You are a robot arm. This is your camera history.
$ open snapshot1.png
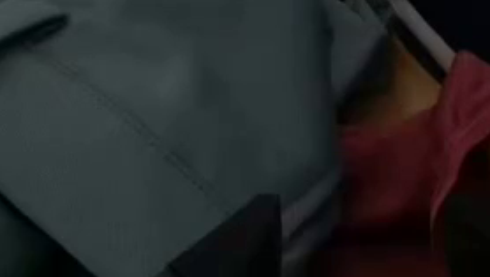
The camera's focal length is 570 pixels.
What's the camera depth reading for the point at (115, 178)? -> approximately 15.7 centimetres
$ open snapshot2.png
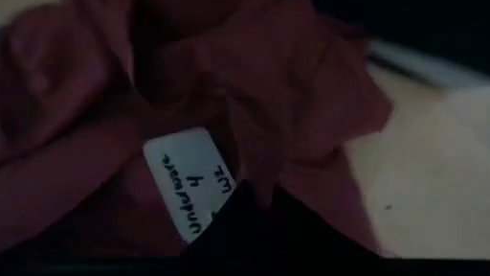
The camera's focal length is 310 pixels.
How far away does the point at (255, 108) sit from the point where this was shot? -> approximately 12.4 centimetres
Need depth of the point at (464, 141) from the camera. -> approximately 19.3 centimetres
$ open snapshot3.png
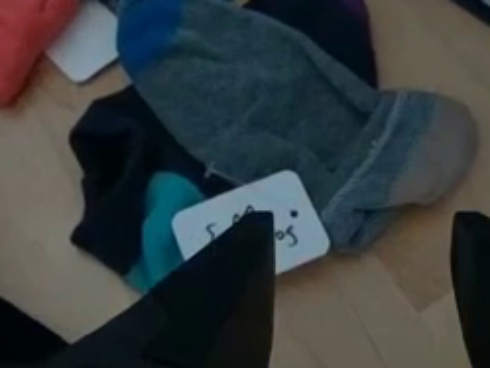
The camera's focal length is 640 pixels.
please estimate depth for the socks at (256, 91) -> approximately 25.8 centimetres
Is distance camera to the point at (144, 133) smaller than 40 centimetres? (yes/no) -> yes
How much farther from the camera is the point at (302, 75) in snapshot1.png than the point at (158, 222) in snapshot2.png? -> 5.9 centimetres
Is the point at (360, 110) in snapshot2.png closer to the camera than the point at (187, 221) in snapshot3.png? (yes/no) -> yes
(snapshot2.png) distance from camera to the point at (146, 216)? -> approximately 13.4 centimetres
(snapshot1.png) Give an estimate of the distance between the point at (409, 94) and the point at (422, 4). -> approximately 5.0 centimetres
